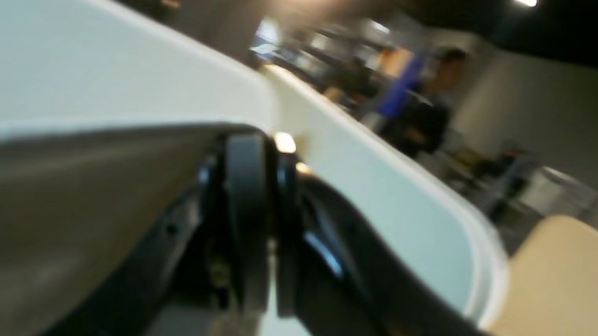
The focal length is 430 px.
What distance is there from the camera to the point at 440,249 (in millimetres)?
329

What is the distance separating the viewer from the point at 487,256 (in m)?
0.31

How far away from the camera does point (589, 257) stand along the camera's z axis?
91.5 cm

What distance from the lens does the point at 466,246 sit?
314mm

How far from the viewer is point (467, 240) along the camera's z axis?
12.39 inches

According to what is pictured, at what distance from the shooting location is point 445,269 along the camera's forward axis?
1.052 feet

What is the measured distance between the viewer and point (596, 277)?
89.8cm

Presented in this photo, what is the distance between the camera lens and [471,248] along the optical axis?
311 mm

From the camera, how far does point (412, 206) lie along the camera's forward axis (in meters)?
0.36
